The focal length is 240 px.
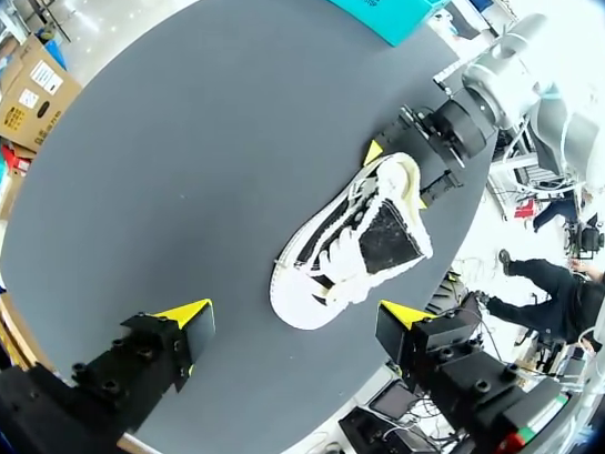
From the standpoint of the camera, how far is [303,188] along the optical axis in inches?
11.69

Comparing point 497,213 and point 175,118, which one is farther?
point 497,213

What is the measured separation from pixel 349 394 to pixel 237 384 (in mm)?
181

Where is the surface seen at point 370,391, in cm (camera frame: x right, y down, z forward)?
(31.9, 76.4, 86.2)

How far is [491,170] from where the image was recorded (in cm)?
119.7

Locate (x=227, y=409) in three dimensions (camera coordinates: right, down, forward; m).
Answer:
(-0.112, 0.279, 0.264)

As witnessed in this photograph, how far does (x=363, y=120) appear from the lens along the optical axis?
321 mm

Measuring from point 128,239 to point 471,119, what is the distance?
0.426 metres

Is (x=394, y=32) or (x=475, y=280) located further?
(x=475, y=280)

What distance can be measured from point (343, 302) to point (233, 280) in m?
0.135

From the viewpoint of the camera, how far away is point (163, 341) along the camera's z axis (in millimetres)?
62

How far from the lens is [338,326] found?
304 millimetres

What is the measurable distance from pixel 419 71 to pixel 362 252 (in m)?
0.415

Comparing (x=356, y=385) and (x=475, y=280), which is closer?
(x=356, y=385)

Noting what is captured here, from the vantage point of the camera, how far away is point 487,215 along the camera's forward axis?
146.1cm

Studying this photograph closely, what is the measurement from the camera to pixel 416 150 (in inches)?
13.52

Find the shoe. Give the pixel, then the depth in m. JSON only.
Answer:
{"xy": [355, 240], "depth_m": 0.213}

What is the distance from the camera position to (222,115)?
0.899 ft
